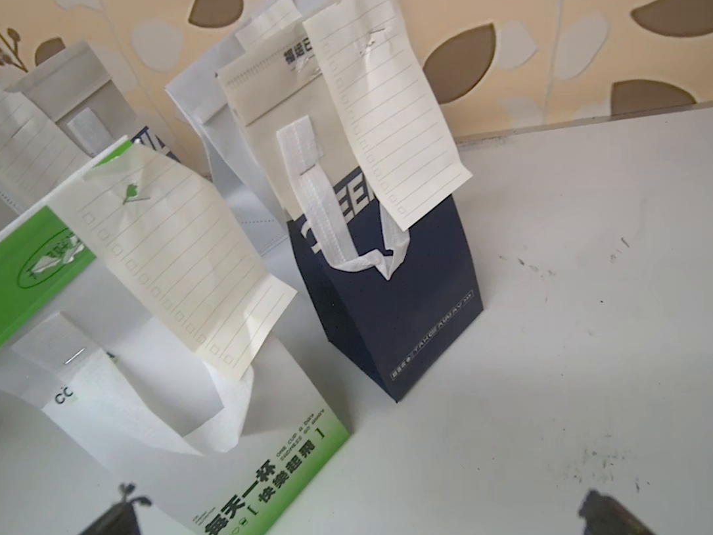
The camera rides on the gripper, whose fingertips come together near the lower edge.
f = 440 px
- To reach the lined receipt at (376, 83), how far do I go left or right, up or down, forward or back, in millimeters?
= right 12, up 64 and forward 247
